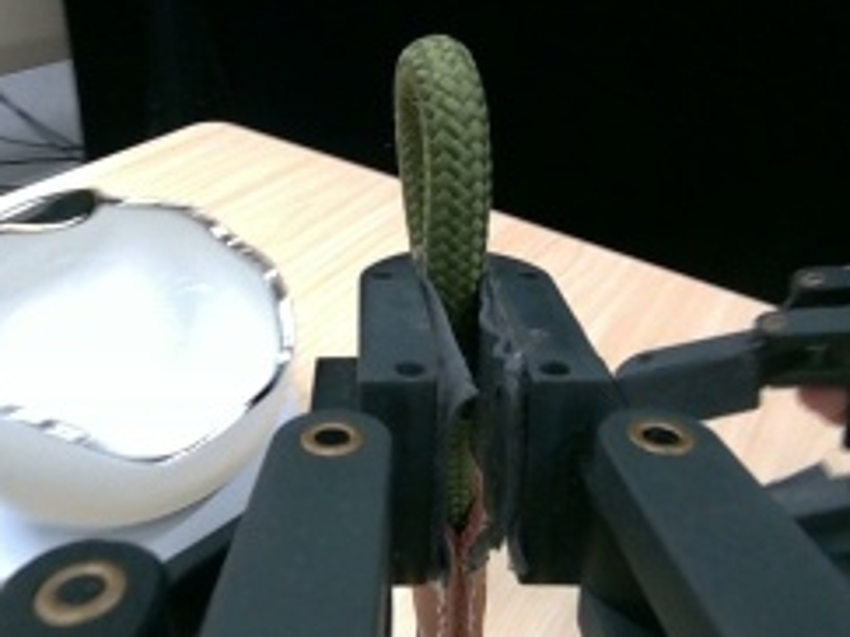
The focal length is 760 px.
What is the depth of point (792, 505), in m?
0.154
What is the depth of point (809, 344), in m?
0.198
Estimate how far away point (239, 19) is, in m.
1.378
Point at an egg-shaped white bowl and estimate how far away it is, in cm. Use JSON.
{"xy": [113, 341], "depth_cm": 33.0}
